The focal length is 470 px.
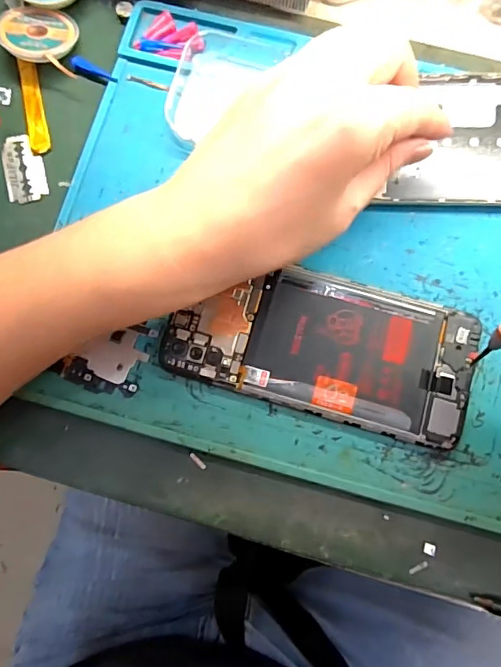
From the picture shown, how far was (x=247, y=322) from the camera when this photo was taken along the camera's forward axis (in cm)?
24.9

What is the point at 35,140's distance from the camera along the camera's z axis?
0.277 meters

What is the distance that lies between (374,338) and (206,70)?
18.4 centimetres

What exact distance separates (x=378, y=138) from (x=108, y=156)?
16.1 cm

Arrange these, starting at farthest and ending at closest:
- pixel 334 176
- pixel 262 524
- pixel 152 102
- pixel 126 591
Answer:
pixel 126 591 → pixel 152 102 → pixel 262 524 → pixel 334 176

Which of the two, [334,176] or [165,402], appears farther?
[165,402]

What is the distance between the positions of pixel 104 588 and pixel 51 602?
0.058 meters

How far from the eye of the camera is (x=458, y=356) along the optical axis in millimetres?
243

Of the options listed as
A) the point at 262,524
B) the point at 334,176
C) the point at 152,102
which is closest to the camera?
the point at 334,176

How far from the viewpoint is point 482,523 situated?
234 mm

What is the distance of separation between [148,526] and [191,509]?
0.262m

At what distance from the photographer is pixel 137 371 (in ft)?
0.818

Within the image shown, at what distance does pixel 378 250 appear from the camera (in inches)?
10.29

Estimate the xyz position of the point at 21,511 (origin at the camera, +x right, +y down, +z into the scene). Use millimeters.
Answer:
(-534, 415, 1105)

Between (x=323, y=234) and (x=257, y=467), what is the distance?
12.1 cm

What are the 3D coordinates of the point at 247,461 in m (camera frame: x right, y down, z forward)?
(-0.001, 0.065, 0.242)

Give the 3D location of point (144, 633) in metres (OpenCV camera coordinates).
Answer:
(-0.098, 0.278, 0.438)

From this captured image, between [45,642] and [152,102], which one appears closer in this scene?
[152,102]

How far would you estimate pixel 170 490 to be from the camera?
238 mm

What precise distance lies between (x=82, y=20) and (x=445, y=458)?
0.331 m

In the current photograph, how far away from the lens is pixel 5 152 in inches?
10.82

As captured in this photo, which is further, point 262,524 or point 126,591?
point 126,591

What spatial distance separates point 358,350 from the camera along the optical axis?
0.244 metres
